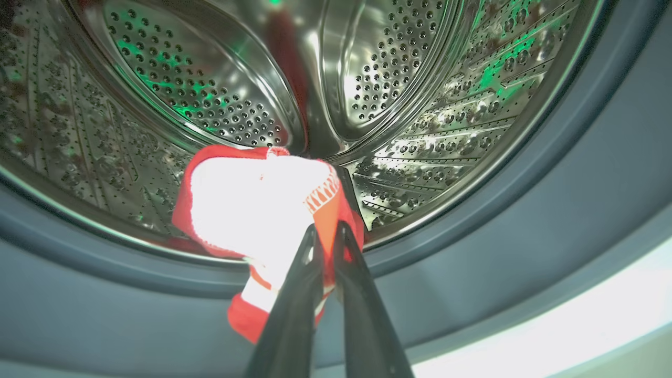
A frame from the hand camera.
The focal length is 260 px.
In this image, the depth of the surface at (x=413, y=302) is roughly 14 cm.
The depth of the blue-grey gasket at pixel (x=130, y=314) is 13 cm.
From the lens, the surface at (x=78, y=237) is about 14 cm away.
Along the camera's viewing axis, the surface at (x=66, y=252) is 12 cm out.
